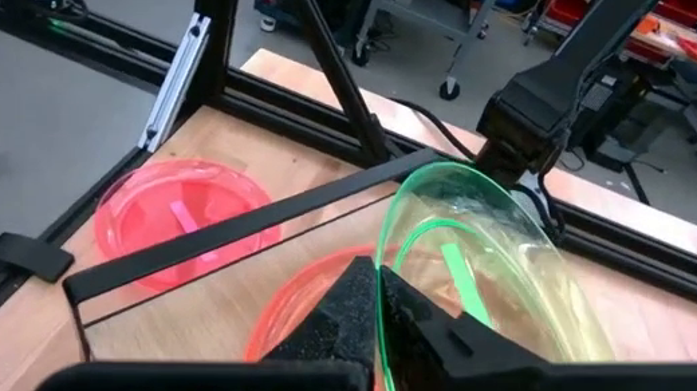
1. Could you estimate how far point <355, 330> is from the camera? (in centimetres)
I'd say 6.8 centimetres.
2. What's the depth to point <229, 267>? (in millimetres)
Close to 194 millimetres.
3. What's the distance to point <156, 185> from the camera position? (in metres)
It's 0.398 metres away.
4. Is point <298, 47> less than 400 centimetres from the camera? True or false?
true
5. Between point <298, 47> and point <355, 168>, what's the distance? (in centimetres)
My estimate is 210.4 centimetres.
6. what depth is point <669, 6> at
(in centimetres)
Around 287.0 centimetres.
